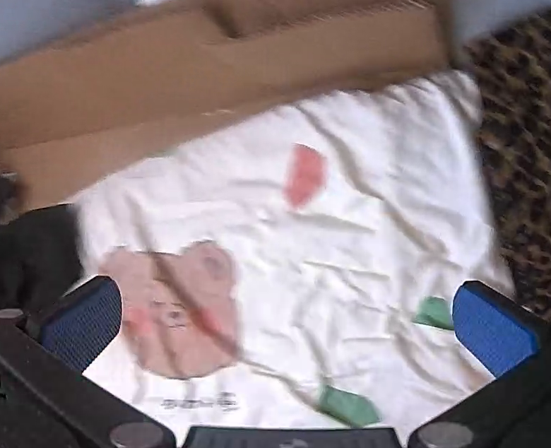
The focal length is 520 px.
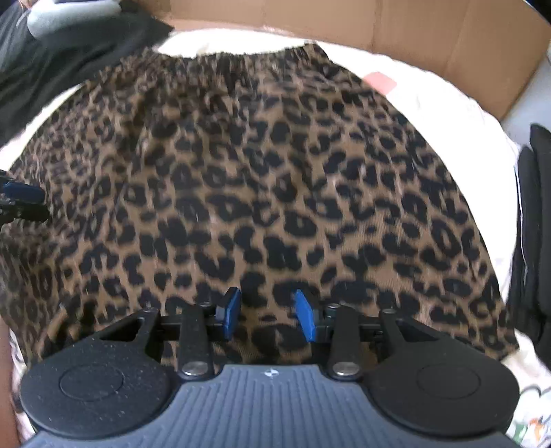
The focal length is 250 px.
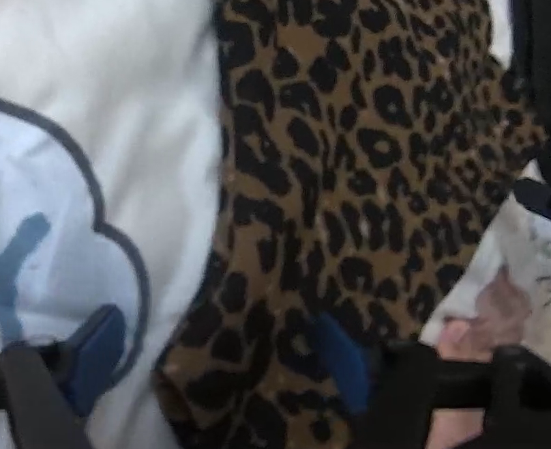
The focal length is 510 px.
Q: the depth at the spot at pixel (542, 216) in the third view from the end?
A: The camera is 46.8 cm from the spot at pixel (542, 216) in the third view from the end.
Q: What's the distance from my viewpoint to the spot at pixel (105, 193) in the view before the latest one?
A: 16.7 cm from the camera.
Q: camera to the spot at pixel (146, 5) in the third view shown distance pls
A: I'd say 15.4 cm.
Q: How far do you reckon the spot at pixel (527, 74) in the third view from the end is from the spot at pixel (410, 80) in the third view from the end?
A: I'd say 14.2 cm.
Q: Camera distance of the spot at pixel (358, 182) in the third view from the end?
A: Approximately 57.3 cm.
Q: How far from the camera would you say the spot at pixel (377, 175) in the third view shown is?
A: 23.0 cm.
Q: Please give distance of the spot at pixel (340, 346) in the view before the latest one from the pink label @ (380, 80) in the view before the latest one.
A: My estimate is 30.0 cm.
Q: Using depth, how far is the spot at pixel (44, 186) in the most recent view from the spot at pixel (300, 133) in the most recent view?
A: Somewhere around 9.9 cm.
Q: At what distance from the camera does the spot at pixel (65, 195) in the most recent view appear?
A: It's roughly 13.2 cm from the lens.
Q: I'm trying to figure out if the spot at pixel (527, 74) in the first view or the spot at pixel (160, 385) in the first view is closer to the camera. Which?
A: The spot at pixel (527, 74) in the first view is nearer.
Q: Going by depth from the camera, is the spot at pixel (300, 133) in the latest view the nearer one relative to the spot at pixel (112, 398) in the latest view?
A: No
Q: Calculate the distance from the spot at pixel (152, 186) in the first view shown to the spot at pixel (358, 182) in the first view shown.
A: I get 27.3 cm.
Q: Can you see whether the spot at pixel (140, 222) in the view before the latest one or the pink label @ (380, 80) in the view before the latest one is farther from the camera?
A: It's the pink label @ (380, 80) in the view before the latest one.
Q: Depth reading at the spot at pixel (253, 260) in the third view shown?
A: Around 16.6 cm.
